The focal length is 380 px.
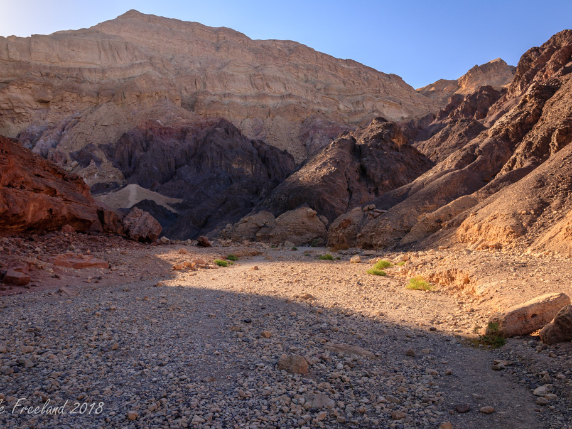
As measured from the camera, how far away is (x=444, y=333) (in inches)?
217

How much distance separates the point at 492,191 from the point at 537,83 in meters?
9.54

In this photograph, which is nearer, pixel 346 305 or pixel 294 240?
pixel 346 305

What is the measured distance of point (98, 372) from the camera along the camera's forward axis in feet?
12.8

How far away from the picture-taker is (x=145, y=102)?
68.5 meters

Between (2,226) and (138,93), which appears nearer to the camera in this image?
(2,226)

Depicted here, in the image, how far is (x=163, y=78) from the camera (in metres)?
74.2

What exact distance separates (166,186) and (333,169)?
92.7ft

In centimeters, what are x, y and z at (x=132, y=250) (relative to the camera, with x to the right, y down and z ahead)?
(-560, 133, 1368)

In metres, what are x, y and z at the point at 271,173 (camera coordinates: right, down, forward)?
(-2.19, -6.10, 56.52)

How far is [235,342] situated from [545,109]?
768 inches

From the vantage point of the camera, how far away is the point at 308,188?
2859 cm

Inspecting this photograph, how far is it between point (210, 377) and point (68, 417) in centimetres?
129

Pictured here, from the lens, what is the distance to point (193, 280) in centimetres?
977

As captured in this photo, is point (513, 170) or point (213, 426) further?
point (513, 170)

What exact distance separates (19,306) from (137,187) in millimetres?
41732

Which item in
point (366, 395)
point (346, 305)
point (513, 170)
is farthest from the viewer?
point (513, 170)

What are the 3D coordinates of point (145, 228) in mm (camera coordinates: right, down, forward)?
(-6360, 625, 17007)

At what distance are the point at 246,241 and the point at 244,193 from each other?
13.3m

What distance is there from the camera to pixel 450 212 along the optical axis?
1554 centimetres

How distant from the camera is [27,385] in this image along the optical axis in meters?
3.56

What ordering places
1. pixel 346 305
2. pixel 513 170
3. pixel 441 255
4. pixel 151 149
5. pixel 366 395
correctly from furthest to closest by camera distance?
pixel 151 149 > pixel 513 170 > pixel 441 255 > pixel 346 305 > pixel 366 395

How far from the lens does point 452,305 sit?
7.17 metres
